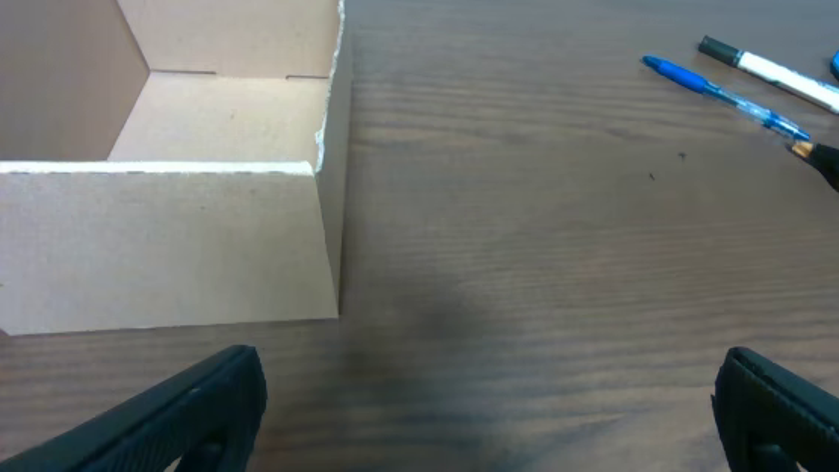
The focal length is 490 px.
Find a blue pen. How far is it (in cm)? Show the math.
Pixel: (685, 77)
Endpoints: (645, 57), (810, 140)
Size in pixels = √((810 − 645)² + (140 − 57)²) = 185 px
Actual size ≈ 14.3 cm
Depth = focal length × actual size ÷ size in pixels = 490 × 14.3 ÷ 185 = 37.9 cm
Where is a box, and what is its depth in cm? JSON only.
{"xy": [174, 50], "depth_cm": 31.0}
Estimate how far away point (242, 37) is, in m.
0.31
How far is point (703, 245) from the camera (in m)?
0.29
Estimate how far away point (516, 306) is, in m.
0.25
